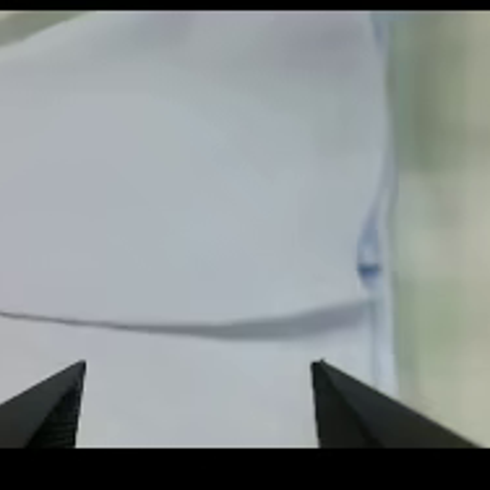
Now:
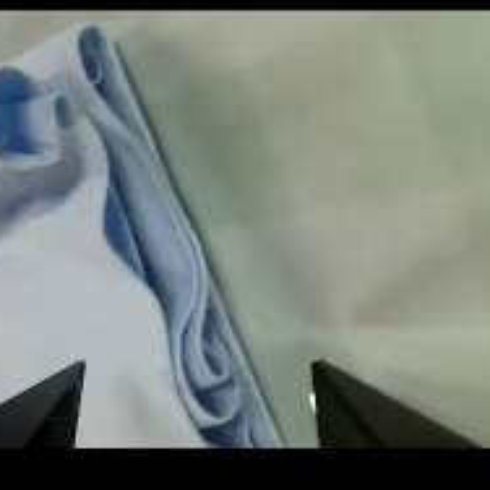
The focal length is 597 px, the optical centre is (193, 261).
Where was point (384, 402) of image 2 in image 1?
on the gripper
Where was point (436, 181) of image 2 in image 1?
out of view
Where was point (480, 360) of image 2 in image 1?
out of view
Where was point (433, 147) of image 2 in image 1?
out of view
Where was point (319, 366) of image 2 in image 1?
on the gripper
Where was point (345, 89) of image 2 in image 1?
out of view
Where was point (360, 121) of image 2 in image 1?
out of view
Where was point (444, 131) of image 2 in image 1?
out of view
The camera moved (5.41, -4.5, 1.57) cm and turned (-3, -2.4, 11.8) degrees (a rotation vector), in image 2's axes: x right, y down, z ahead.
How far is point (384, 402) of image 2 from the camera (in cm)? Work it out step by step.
In image 1: it moves with the camera, so can't triangulate
Depth by eye ≈ 15.8 cm
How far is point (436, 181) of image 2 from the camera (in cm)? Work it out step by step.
In image 1: out of view, so can't triangulate
Depth by eye ≈ 14.5 cm
